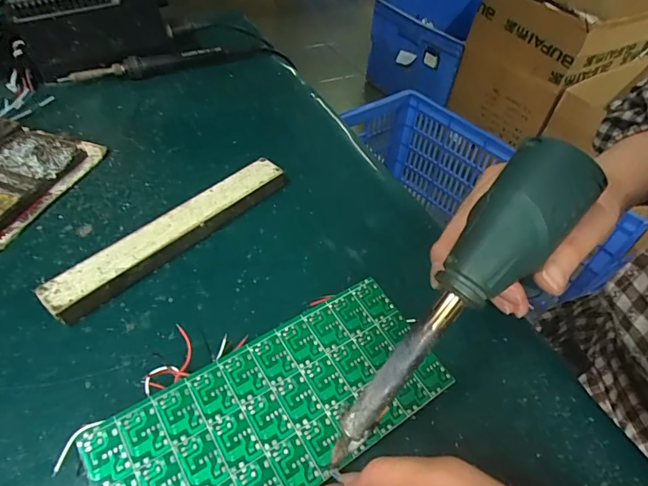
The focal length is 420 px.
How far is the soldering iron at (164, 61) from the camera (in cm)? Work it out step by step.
Edge pixels: (74, 72), (273, 50)
Real size across the view ≈ 23.5 cm
Size in pixels = √((273 - 74)² + (72 - 50)²) = 200 px
Distance from the camera = focal length · real size / size in pixels = 420 · 23.5 / 200 = 49.4 cm
